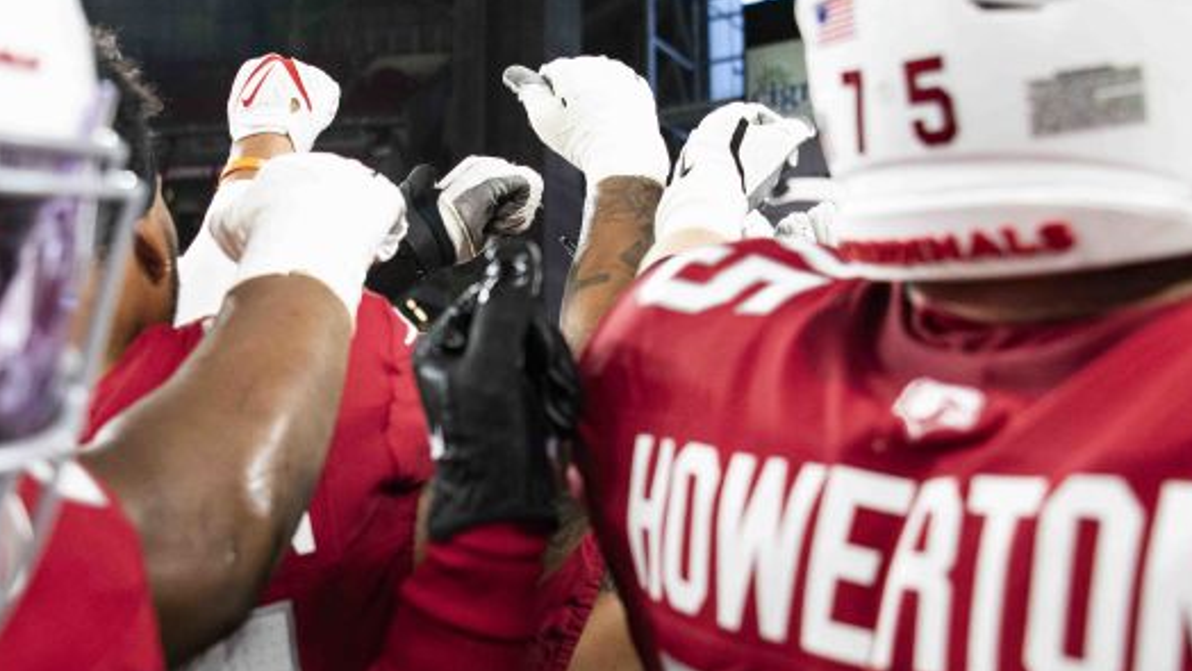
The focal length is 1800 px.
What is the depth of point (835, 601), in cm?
70.4
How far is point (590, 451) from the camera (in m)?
0.901
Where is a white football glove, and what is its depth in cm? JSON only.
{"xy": [310, 224], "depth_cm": 103.0}
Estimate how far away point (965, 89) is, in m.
0.707
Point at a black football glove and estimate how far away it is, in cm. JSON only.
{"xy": [497, 399], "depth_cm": 84.7}
